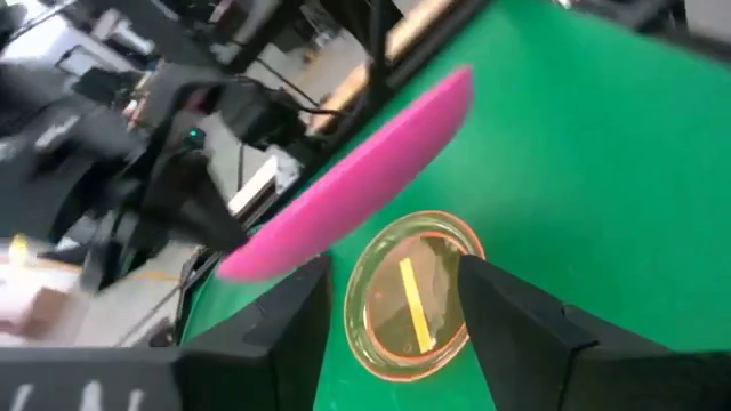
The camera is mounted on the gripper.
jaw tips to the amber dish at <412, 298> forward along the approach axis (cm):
19
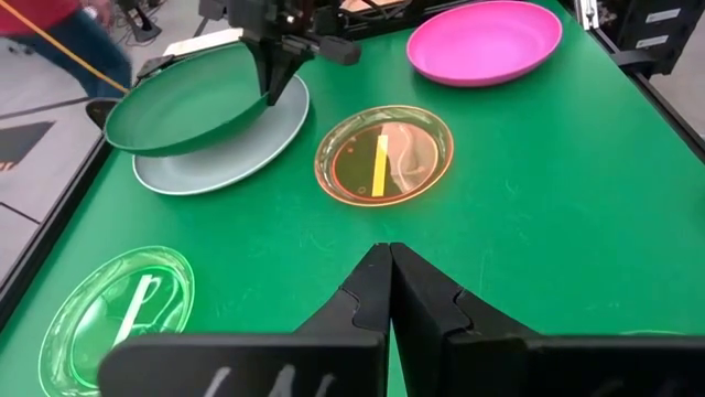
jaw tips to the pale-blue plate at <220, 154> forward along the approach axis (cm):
38
